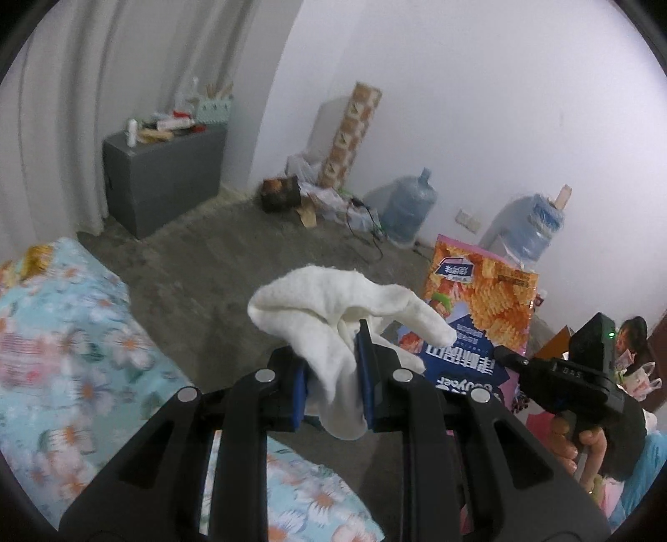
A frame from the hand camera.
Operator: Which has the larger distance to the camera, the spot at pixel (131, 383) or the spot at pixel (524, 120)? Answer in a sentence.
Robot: The spot at pixel (524, 120) is further.
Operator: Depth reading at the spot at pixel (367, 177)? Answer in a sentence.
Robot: It's roughly 157.8 centimeters from the lens.
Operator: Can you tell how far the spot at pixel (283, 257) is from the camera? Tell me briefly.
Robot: Maybe 110.3 centimeters.
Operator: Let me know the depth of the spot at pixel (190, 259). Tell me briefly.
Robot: Estimated at 90.4 centimeters.
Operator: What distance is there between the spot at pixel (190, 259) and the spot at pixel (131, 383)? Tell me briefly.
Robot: Straight line: 83.9 centimeters.
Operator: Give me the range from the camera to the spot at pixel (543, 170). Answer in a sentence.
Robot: The depth is 110.2 centimeters.
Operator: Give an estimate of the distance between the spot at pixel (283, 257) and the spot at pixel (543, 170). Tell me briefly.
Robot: Estimated: 160.2 centimeters.
